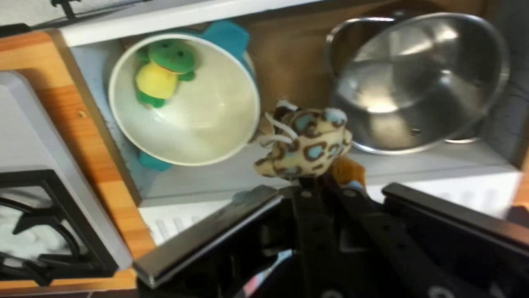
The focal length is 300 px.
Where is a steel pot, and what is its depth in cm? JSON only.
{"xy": [417, 82], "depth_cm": 28.4}
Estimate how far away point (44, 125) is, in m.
0.214
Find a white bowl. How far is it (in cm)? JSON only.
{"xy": [211, 107], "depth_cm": 28.6}
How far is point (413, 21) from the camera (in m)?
0.216
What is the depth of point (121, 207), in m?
0.280
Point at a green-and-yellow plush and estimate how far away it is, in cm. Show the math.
Position in the image: (158, 78)
Opposite edges: (137, 73), (194, 73)
Size in the image = 194 − 137 = 57 px
Physical size ≈ 4.9 cm
Distance = focal length × physical size / size in the image = 300 × 4.9 / 57 = 25.8 cm
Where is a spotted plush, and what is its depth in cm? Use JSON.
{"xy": [307, 149], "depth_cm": 15.0}
